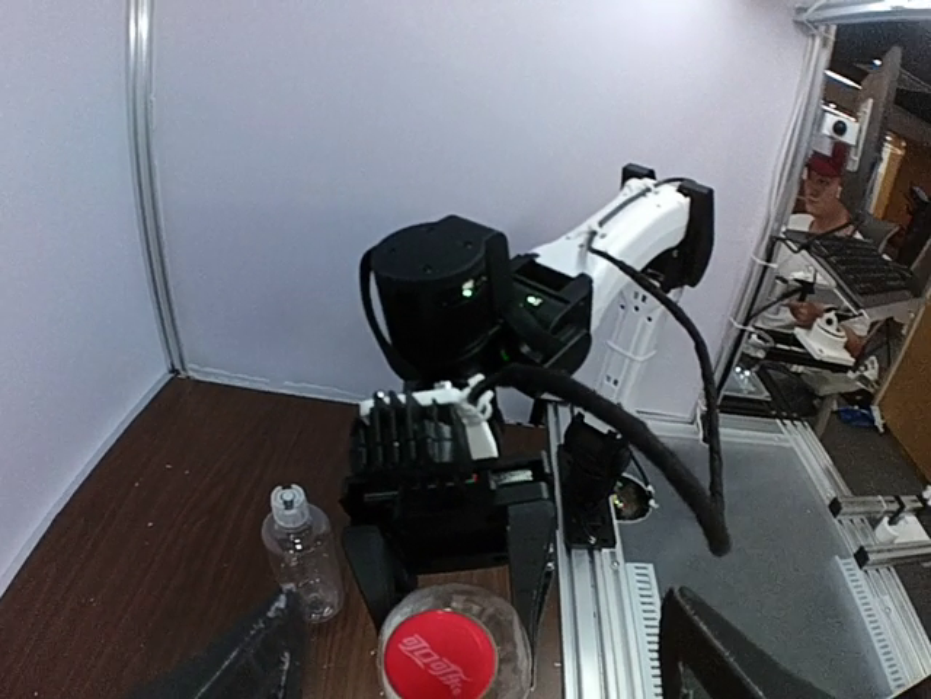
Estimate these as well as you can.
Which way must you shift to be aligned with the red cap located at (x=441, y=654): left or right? left
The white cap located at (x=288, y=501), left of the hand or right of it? left
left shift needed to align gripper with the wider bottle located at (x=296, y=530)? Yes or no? yes
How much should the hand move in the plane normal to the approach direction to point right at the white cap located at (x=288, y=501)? 17 cm to the left; 18 cm down
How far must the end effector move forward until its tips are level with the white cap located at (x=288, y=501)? 24 cm
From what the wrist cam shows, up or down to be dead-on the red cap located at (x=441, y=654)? down
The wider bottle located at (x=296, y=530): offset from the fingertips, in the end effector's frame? 17 cm to the left; 21 cm down; 24 cm forward
